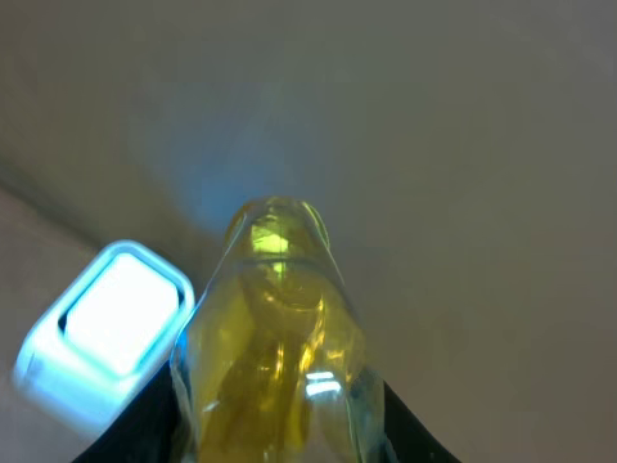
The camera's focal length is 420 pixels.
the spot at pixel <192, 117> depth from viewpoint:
301 mm
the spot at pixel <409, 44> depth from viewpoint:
230 mm
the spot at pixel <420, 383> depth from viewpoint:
397 mm
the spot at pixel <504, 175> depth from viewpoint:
257 mm
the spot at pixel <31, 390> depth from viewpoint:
316 mm
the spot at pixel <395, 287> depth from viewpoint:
336 mm
